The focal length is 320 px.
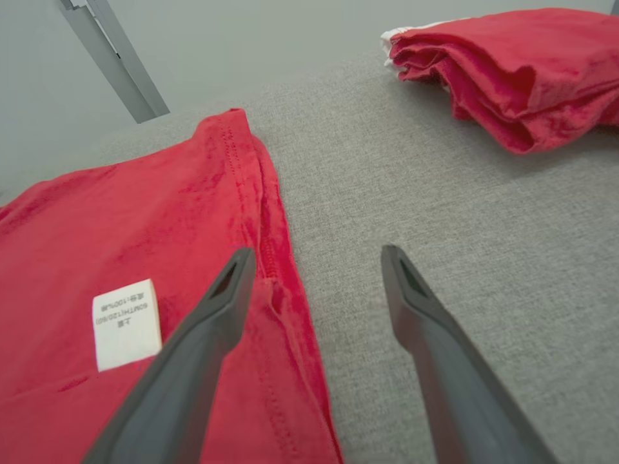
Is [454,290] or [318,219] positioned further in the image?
[318,219]

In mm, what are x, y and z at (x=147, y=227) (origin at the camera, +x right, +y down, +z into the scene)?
(-96, -2, 187)

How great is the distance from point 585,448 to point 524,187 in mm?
111

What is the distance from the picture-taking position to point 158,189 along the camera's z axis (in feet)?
0.71

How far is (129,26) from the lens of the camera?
52.5 cm

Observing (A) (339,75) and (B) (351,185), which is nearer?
(B) (351,185)

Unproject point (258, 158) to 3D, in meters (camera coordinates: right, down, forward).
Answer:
(-0.033, -0.048, 0.208)

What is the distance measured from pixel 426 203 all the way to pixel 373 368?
8.6 centimetres

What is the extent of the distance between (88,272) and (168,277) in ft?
0.18

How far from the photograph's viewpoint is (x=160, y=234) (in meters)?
0.18

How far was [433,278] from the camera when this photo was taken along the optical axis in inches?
5.34

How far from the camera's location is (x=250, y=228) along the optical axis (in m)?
0.17

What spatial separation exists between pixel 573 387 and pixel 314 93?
257 millimetres

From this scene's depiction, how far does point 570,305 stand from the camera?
0.12m

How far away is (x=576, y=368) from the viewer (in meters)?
0.10

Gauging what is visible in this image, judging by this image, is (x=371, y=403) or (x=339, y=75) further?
(x=339, y=75)

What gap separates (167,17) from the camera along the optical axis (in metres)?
0.53
